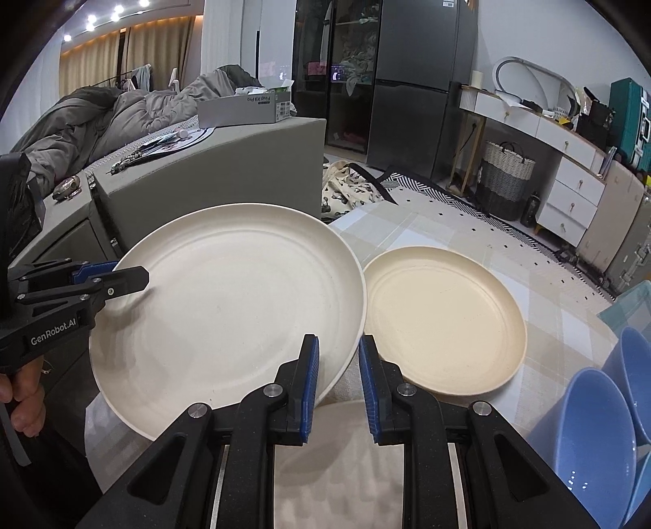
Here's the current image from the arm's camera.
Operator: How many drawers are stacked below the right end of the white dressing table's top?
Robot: There are three drawers stacked there.
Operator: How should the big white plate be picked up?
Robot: Grip its rim firmly and lift gently.
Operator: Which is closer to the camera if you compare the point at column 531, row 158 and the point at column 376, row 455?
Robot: point at column 376, row 455
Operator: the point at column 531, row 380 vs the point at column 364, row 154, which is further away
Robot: point at column 364, row 154
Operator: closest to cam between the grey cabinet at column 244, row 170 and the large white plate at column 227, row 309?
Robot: large white plate
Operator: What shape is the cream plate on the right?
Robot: The cream plate is round.
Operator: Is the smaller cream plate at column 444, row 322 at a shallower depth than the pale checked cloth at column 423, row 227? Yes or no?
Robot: Yes.
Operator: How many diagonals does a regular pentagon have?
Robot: A regular pentagon has five diagonals.
